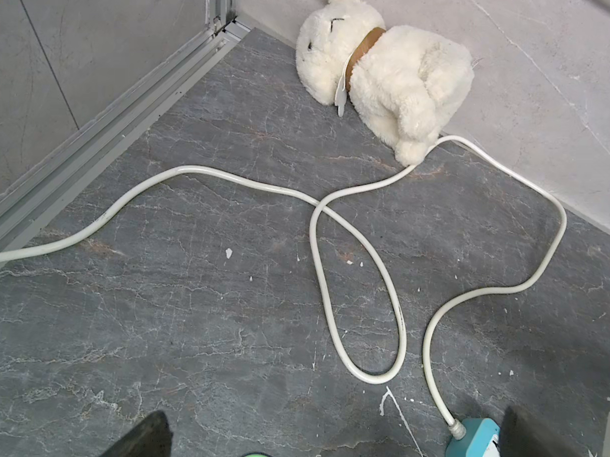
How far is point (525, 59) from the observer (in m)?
0.427

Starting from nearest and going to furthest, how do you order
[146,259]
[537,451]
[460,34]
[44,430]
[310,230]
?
[537,451] < [44,430] < [146,259] < [310,230] < [460,34]

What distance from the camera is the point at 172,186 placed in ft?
1.214

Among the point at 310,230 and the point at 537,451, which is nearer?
the point at 537,451

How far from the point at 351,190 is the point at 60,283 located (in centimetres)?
29.8

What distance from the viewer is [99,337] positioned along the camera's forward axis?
0.289 metres

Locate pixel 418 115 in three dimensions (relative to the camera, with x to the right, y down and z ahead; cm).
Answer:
(13.3, -12.2, 38.2)

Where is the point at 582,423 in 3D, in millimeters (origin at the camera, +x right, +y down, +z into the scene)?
(311, 205, 338)

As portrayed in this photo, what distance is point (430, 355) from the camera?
33.7cm

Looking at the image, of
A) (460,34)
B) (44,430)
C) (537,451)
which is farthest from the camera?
(460,34)

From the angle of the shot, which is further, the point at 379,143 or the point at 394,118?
the point at 379,143

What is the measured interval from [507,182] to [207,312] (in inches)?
18.26

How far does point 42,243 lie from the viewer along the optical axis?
31.7 cm

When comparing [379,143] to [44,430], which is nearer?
[44,430]

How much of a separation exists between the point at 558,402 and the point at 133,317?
0.448 metres

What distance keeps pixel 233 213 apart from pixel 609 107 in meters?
0.504

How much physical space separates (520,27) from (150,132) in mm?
464

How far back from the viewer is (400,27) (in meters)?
0.423

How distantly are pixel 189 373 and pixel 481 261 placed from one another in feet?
1.169

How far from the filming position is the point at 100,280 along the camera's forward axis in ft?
1.019

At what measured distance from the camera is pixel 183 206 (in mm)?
362

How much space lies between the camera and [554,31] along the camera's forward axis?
0.393m

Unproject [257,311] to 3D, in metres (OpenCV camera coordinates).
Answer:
(-0.044, 0.075, 0.325)
